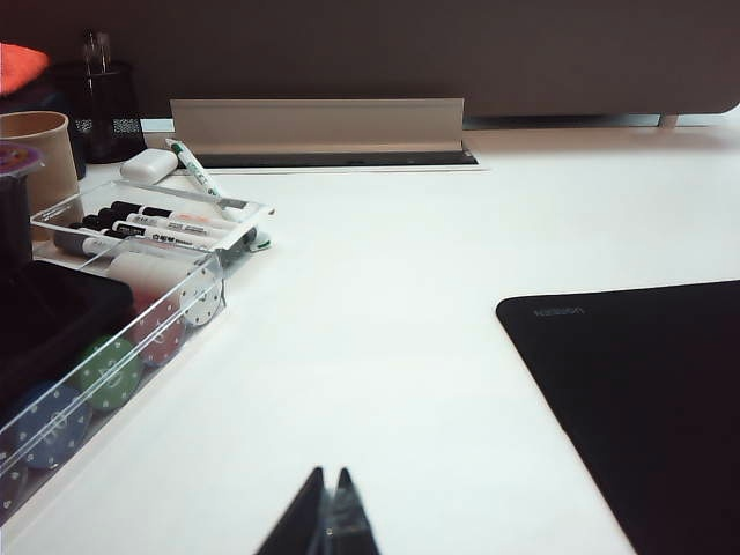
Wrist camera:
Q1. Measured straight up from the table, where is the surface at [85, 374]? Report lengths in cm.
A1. 4 centimetres

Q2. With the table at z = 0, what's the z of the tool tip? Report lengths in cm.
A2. 14 centimetres

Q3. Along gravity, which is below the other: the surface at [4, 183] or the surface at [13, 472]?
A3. the surface at [13, 472]

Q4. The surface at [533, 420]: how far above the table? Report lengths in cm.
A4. 0 centimetres

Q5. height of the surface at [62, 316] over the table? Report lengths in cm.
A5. 5 centimetres

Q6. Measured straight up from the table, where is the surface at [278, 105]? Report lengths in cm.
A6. 5 centimetres

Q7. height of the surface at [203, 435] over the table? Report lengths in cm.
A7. 0 centimetres

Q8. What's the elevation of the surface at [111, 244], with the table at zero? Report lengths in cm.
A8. 3 centimetres

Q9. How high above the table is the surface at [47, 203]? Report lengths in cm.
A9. 3 centimetres

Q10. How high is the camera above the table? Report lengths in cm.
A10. 22 centimetres

